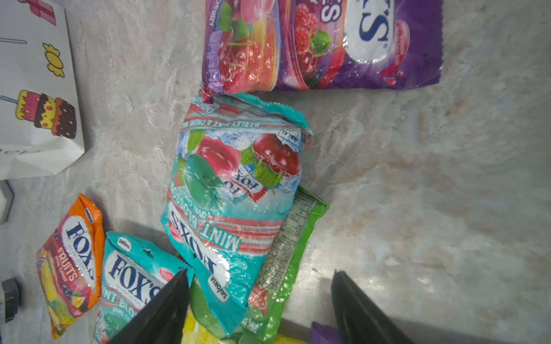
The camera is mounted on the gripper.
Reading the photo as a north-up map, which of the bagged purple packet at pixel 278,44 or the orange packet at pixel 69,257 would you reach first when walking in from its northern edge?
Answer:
the bagged purple packet
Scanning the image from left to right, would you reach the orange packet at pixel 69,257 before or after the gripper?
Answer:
before
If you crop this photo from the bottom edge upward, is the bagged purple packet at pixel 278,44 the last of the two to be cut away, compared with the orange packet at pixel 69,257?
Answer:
yes
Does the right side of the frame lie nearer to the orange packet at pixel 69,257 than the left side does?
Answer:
no
